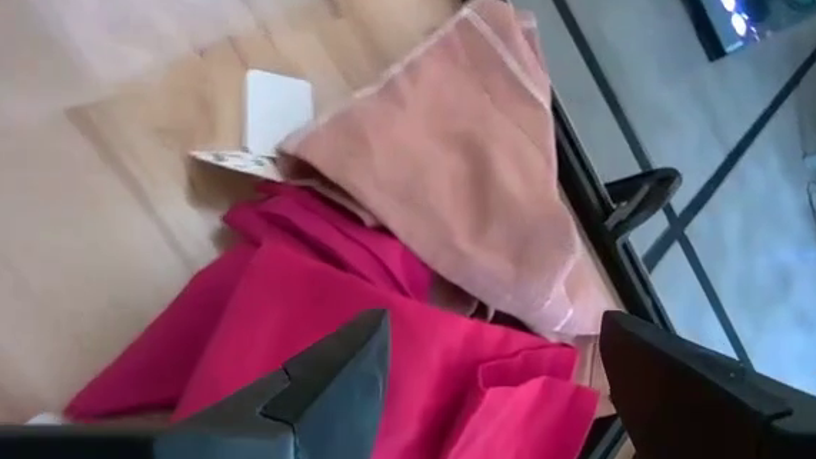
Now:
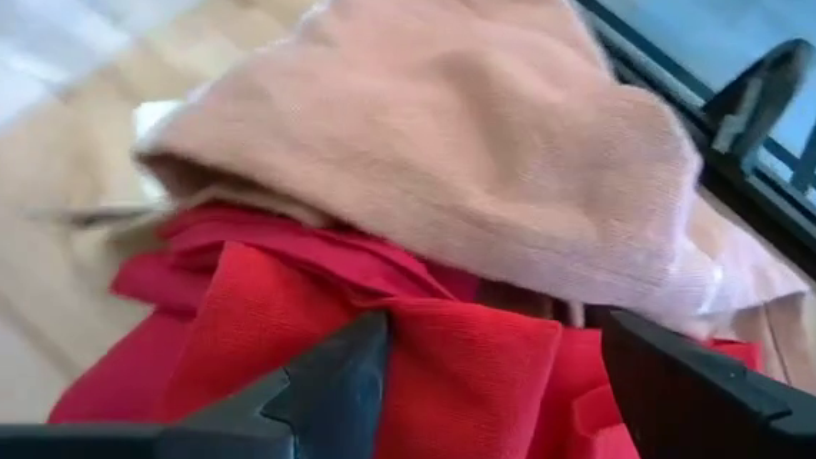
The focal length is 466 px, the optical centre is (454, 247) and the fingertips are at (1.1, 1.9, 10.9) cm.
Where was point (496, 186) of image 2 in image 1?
[473, 235]
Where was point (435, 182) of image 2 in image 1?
[443, 224]
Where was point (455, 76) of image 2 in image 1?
[468, 152]
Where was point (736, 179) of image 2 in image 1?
[611, 245]
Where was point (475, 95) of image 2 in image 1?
[475, 169]
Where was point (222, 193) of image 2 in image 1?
[318, 186]
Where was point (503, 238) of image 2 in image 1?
[467, 264]
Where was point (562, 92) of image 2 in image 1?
[525, 188]
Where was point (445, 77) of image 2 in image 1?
[462, 151]
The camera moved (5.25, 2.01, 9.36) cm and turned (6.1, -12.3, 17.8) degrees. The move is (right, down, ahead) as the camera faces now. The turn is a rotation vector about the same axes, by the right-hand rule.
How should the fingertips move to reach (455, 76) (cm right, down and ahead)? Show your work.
In image 1: (468, 152)
Lens distortion: small
With the camera's turn undone = (468, 152) rotated by (-6.1, 12.3, -17.8) degrees = (545, 185)
Shift in y = 185 - 76 = 109 px
Pixels from centre = 185 - 247 = -62 px
Depth = (focal length * move down - pixels from centre * move ahead) / shift = (466 * 2.01 - (-62) * 9.36) / 109 = (936.66 - (-580.32)) / 109 = 1516.98 / 109 = 13.9 cm
Right of the camera = (x - centre x) * depth / focal length = (455 - 454) * 13.9 / 466 = 0.0 cm
Down from the camera = (y - centre y) * depth / focal length = (76 - 247) * 13.9 / 466 = -5.1 cm
From the fingertips = (right, down, depth) - fingertips = (0.0, -5.1, 13.9) - (1.1, 1.9, 10.9) = (-1.1, -7.0, 3.0) cm
Between the fingers? no
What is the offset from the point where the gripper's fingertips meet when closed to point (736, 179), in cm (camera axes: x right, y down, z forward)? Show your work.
In image 1: (611, 245)
Lens distortion: small
With the camera's turn undone = (611, 245) rotated by (-6.1, 12.3, -17.8) degrees = (730, 227)
Shift in y = 227 - 179 = 48 px
Pixels from centre = 227 - 247 = -20 px
Depth = (focal length * move down - pixels from centre * move ahead) / shift = (466 * 2.01 - (-20) * 9.36) / 48 = (936.66 - (-187.2)) / 48 = 1123.86 / 48 = 23.4 cm
Right of the camera ≈ 14.4 cm
Down from the camera ≈ -3.5 cm
From the fingertips = (right, down, depth) - fingertips = (14.4, -3.5, 23.4) - (1.1, 1.9, 10.9) = (13.3, -5.4, 12.5) cm
Between the fingers? no
